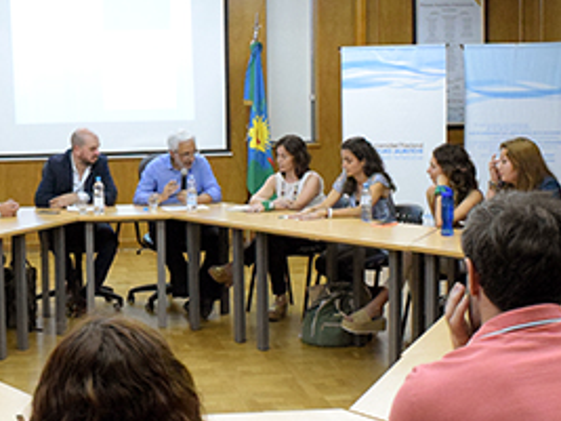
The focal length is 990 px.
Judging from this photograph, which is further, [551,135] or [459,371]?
[551,135]

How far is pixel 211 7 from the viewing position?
9.15 meters

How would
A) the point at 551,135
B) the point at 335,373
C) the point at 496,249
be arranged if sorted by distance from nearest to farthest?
the point at 496,249 < the point at 335,373 < the point at 551,135

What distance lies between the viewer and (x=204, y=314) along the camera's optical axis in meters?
6.56

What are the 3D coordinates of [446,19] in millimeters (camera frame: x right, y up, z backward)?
(1560, 1812, -9619)

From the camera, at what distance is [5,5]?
8.84m

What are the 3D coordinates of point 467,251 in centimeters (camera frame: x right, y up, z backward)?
(31, -7, -169)

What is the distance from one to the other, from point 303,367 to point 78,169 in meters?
2.35

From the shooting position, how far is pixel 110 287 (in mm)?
7307

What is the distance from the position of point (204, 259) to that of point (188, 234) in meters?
0.44

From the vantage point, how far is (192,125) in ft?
30.4

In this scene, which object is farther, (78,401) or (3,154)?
(3,154)

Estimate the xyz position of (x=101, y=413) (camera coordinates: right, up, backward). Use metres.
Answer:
(-0.24, -0.27, -1.33)

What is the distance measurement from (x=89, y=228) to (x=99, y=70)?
3.21 metres

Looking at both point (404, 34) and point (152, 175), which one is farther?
point (404, 34)

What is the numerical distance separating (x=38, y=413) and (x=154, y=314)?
528cm

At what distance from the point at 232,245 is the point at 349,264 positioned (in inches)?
38.2

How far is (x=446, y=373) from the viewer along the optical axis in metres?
1.54

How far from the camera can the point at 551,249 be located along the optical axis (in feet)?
5.26

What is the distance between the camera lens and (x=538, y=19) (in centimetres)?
977

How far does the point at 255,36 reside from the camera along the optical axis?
917 centimetres

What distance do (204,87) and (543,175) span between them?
176 inches

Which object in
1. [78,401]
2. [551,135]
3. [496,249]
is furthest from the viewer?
[551,135]
